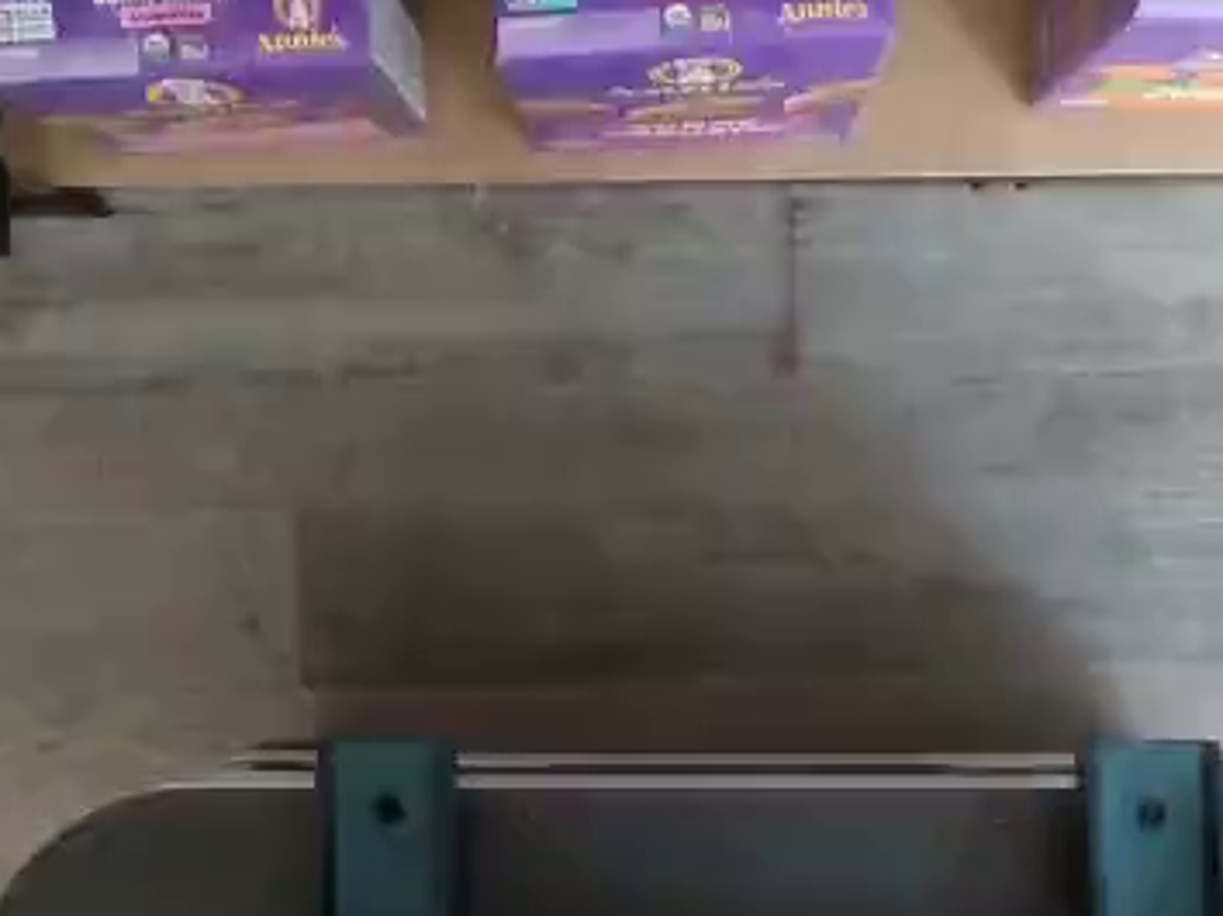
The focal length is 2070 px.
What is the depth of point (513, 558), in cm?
101.5
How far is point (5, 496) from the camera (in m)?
1.025
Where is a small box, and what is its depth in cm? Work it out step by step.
Pixel: (747, 25)
Opposite edges: (497, 37), (891, 22)
Span in the image = √((891 − 497)² + (37 − 22)²) = 394 px
Actual span ≈ 13.7 cm
Depth = focal length × actual span ÷ span in the image = 2070 × 13.7 ÷ 394 = 72.0 cm
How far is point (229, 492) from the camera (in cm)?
102.1
